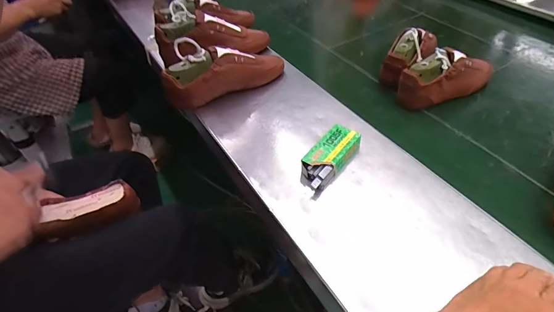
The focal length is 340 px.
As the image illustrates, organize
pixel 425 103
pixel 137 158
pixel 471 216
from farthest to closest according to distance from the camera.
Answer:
pixel 137 158, pixel 425 103, pixel 471 216

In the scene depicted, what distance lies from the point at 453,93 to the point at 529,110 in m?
0.148

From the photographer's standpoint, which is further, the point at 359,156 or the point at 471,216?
the point at 359,156

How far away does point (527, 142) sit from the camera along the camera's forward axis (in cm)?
62.5

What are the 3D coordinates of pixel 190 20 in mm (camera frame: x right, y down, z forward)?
(-182, -286, 726)

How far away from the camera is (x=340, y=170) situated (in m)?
0.557

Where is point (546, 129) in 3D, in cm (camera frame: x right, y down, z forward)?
(50.8, -5.1, 64.8)

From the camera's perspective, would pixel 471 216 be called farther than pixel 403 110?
No

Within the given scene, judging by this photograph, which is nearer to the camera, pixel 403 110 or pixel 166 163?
pixel 403 110

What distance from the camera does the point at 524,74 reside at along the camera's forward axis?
0.784 m

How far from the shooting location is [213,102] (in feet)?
2.247

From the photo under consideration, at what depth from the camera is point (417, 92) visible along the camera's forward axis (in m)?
0.686

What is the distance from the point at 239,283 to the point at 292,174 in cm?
64.3

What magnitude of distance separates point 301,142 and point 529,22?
2.789 ft

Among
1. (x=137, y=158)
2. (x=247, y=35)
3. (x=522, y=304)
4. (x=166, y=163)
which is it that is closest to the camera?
(x=522, y=304)

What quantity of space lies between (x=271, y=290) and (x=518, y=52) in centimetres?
100.0

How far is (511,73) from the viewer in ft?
2.590

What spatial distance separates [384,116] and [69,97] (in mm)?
1018

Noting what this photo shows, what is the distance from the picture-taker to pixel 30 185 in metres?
0.607

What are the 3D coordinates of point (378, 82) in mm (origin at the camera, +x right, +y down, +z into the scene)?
(235, -169, 794)

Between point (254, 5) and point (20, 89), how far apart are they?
0.765 m

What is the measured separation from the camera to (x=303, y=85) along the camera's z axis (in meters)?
0.707

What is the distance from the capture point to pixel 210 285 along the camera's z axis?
3.414 ft
